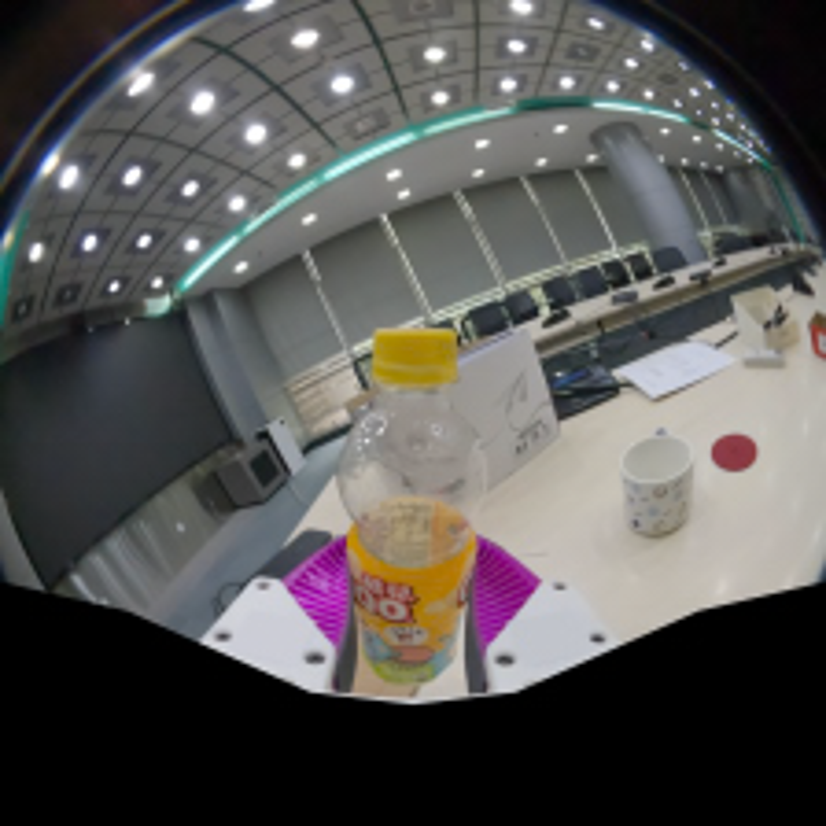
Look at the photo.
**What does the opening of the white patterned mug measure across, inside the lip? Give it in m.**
0.089

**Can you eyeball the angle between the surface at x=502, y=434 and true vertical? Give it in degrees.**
3

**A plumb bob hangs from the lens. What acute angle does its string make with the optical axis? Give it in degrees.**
77

